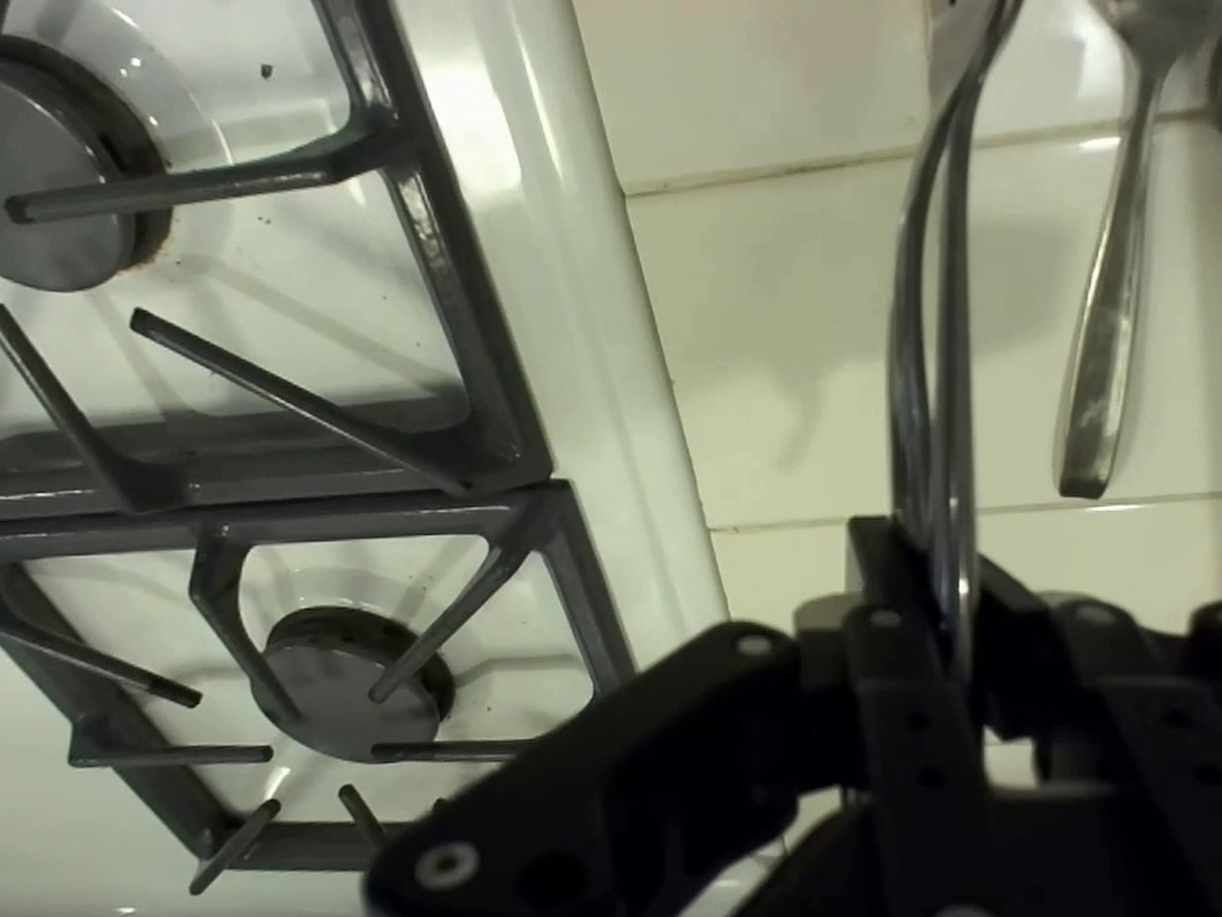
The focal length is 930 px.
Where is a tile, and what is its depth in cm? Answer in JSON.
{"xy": [759, 84], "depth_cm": 22.5}
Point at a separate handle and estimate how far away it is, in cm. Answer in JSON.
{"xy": [1099, 377], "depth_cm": 25.8}
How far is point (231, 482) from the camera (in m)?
0.321
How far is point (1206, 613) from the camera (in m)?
0.125
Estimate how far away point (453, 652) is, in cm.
41.0
